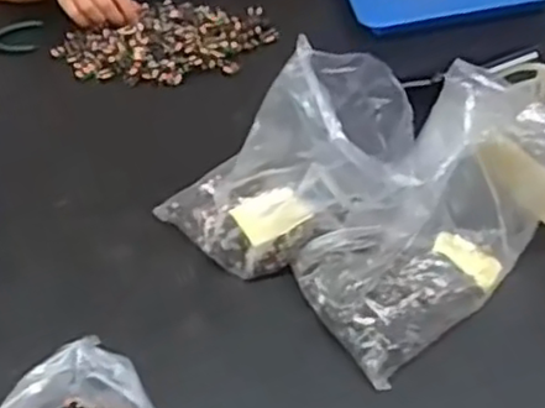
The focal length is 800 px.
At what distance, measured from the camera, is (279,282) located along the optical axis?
695 millimetres

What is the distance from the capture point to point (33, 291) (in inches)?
28.76

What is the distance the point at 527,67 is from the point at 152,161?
1.275 feet

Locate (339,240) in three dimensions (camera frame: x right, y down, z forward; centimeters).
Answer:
(5.6, 3.1, 68.9)

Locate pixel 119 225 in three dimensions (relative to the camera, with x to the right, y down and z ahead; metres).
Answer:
(-0.153, 0.021, 0.790)

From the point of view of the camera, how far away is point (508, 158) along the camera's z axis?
2.258 feet

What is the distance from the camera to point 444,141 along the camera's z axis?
653mm

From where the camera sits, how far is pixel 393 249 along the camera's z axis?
2.152 feet

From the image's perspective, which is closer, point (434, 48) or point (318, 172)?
point (318, 172)

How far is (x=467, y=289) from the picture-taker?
0.651 m

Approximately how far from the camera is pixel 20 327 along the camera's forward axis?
2.279ft

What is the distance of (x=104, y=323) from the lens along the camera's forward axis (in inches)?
26.95

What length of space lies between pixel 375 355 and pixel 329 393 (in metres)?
0.045

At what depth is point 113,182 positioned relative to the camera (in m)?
0.832

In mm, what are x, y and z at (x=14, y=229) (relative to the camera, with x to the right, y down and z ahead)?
(-260, 25, 792)

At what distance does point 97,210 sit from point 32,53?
316mm

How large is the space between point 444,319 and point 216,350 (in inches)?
7.14

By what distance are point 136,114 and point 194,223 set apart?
0.221 metres

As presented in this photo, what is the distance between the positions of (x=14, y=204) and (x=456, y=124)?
17.72 inches
